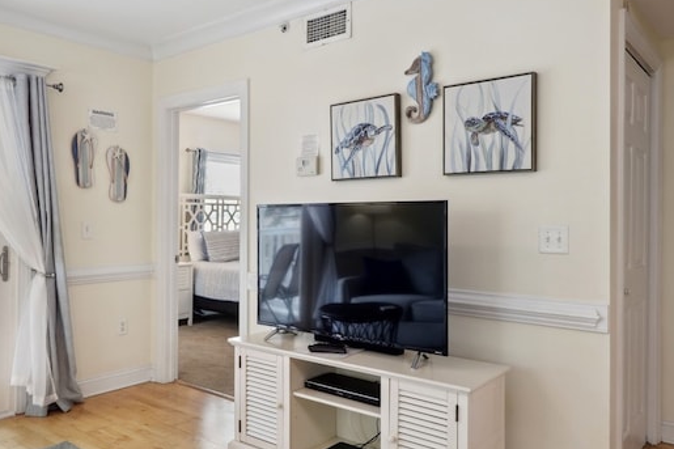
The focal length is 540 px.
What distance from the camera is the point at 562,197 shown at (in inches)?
93.7

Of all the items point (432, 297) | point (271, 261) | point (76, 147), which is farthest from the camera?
point (76, 147)

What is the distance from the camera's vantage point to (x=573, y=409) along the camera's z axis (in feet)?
7.70

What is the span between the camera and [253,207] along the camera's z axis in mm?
3458

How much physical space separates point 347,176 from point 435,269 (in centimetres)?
90

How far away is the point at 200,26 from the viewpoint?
12.1ft

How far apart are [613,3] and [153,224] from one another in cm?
329

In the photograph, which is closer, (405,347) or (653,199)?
(405,347)

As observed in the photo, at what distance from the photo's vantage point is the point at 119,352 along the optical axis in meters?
3.95

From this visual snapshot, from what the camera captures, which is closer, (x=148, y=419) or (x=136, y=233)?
(x=148, y=419)

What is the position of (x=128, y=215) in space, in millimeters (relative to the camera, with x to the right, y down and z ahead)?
(-1582, -70, 4024)

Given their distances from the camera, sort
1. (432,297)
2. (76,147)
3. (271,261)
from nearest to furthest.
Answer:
(432,297) → (271,261) → (76,147)

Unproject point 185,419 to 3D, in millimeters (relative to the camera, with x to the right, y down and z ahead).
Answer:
(-963, 1236, 3344)

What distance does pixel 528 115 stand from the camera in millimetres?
2435

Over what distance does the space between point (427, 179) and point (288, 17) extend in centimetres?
140

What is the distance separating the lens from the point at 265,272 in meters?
2.89

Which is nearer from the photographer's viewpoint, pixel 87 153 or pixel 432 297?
pixel 432 297

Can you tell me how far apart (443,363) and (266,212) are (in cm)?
119

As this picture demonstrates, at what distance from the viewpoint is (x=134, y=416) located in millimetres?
3368

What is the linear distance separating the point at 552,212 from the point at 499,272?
1.17 ft

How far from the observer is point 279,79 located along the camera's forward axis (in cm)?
337

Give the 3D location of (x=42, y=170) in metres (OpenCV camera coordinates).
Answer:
(-1.90, -0.35, 3.39)

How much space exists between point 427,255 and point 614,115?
965 millimetres
